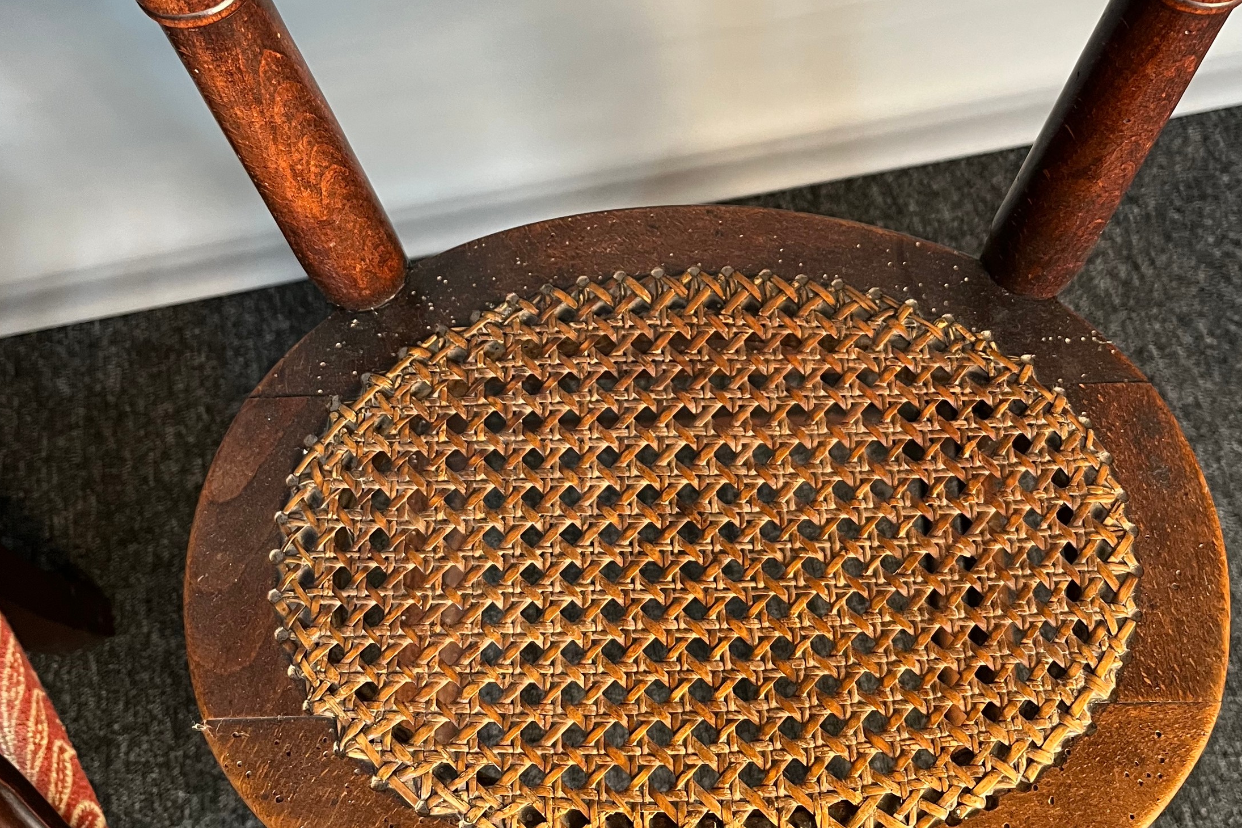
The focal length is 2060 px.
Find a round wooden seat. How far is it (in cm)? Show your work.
Location: (701, 602)
Edge pixels: (188, 602), (1223, 602)
Apparent span = 1223 − 188 = 1035 px
Physical span ≈ 37.9 cm
Distance from the camera = focal length × physical span ÷ apparent span = 2060 × 37.9 ÷ 1035 = 75.4 cm
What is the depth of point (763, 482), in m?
0.772
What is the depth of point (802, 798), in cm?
71.2
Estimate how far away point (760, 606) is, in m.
0.746
